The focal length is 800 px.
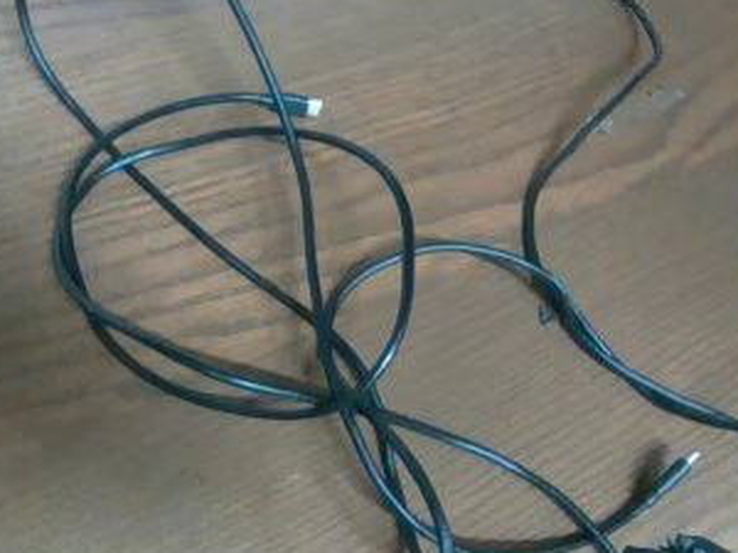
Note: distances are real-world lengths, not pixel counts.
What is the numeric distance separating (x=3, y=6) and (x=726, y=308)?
40.4cm

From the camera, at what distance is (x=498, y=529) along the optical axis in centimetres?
34.1

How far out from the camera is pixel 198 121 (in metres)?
0.389

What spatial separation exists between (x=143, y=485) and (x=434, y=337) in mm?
149

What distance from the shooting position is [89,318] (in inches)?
12.63

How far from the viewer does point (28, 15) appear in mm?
382

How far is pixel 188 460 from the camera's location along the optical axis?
0.309 meters

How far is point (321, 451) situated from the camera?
1.084 ft

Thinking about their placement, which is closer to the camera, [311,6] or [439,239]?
[439,239]

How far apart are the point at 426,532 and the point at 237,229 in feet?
0.512

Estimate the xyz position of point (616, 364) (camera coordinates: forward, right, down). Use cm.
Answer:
(39.9, 11.6, 4.3)

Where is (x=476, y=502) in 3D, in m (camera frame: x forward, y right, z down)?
(0.344, 0.044, 0.096)

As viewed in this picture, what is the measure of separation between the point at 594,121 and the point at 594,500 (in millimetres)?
221

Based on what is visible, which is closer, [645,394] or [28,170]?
[28,170]

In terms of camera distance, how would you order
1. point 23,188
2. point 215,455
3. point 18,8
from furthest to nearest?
point 18,8 → point 23,188 → point 215,455

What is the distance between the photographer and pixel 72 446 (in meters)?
0.296

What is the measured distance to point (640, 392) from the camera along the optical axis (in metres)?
0.401

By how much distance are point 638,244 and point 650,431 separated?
0.346 feet

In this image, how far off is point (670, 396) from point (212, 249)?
229 mm

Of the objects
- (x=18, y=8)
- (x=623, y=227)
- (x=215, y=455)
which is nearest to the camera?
(x=215, y=455)

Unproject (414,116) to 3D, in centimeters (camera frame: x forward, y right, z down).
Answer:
(43.7, 2.3, -8.5)

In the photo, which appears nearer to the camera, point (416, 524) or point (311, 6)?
point (416, 524)

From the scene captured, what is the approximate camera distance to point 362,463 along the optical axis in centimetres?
33.0
